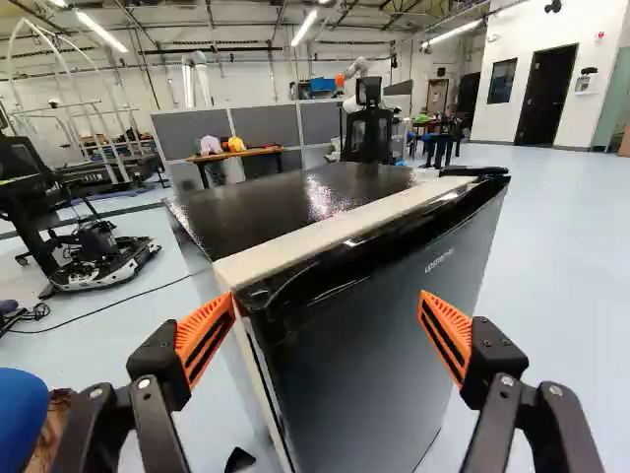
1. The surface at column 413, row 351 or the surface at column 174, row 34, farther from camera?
The surface at column 174, row 34.
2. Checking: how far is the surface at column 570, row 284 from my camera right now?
1.28 m.
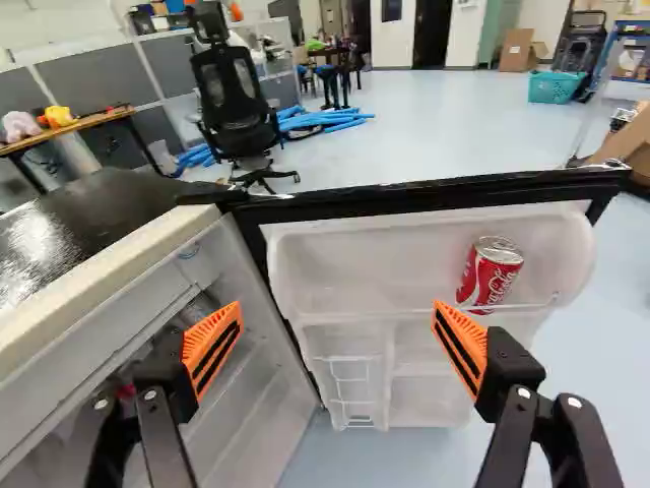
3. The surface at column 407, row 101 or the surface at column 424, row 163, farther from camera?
The surface at column 407, row 101.
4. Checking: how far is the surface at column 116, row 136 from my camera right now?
2.25 m.
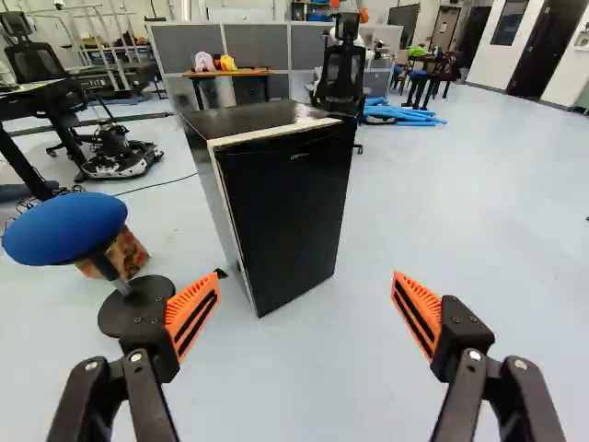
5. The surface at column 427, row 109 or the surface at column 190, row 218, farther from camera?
The surface at column 427, row 109.
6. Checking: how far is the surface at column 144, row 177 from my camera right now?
2.03 m.
